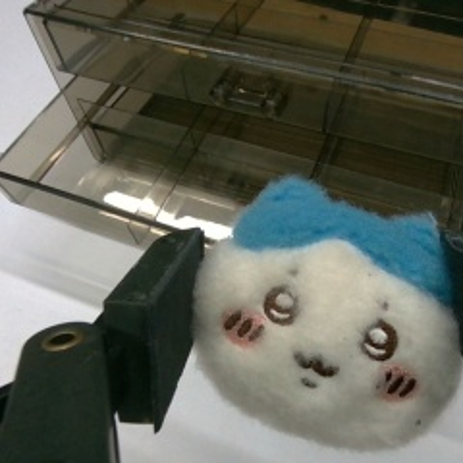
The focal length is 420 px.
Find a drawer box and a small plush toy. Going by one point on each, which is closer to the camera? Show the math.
Drawer box: at (361, 95), depth ≈ 17.5 cm
Small plush toy: at (326, 332), depth ≈ 7.0 cm
Depths: 7.0 < 17.5
Closer to the camera: small plush toy
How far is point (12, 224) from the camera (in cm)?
25.3
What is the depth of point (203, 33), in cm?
19.9
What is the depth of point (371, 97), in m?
0.175
